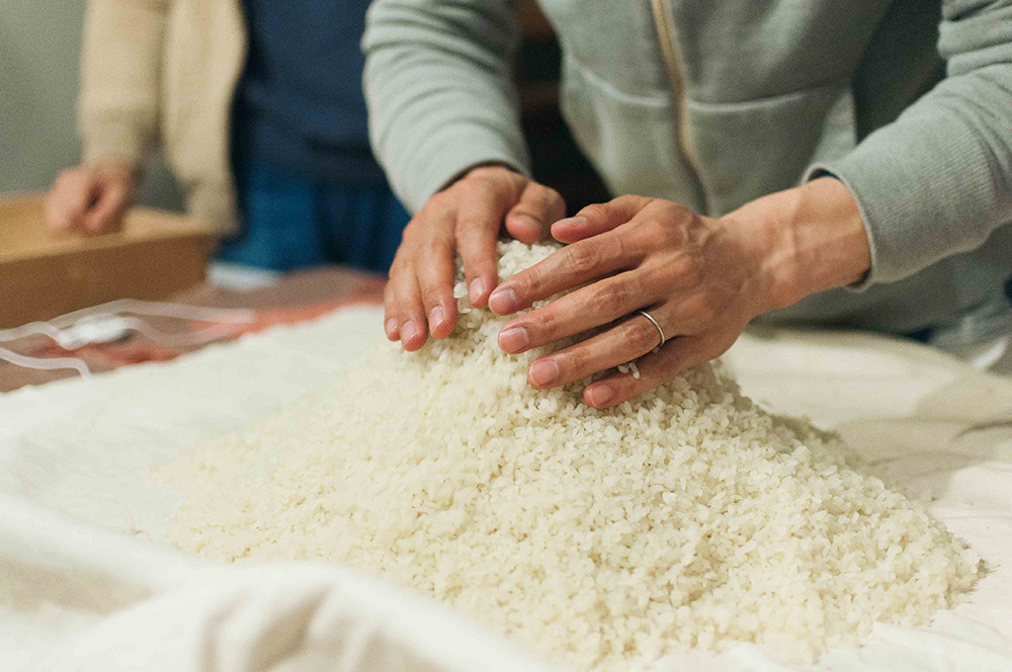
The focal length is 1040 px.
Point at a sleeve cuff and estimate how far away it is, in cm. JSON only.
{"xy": [864, 219], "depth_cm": 76.4}
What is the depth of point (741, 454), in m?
0.714
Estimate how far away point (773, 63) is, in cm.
89.1
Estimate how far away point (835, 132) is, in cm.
93.6
